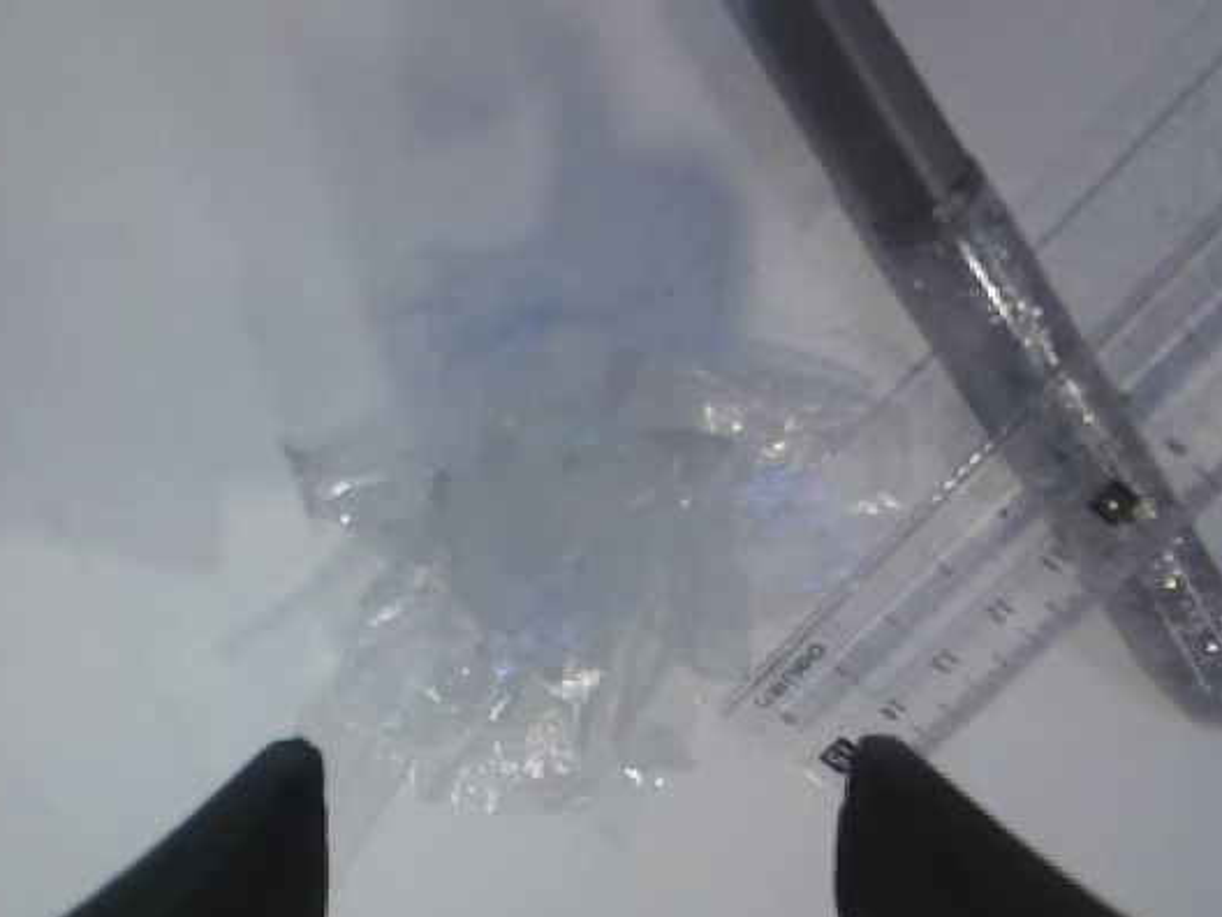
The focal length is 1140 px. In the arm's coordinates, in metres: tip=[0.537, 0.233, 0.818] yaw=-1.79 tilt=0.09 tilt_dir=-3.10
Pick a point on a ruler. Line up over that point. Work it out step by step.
Ruler: at (966, 589)
Going straight down, the gripper lands at: (575, 581)
Offset right in the picture: about 0.058 m
Offset up in the picture: about -0.001 m
Picture right, in the arm's axes = (cos(yaw), sin(yaw)) = (cos(-1.79), sin(-1.79)) = (-0.217, -0.976)
Picture up, in the arm's axes = (-sin(yaw), cos(yaw)) = (0.976, -0.217)
Move = offset right * picture right + offset up * picture up = 0.058 * (-0.217, -0.976) + (-0.001) * (0.976, -0.217) = (-0.014, -0.056) m
Goal = tip + move = (0.537, 0.233) + (-0.014, -0.056) = (0.523, 0.177) m
Distance to move = sqrt((-0.014)^2 + (-0.056)^2) = 0.058 m
Lined up to begin with (within 0.02 m)? 0.058 >= 0.02, so no
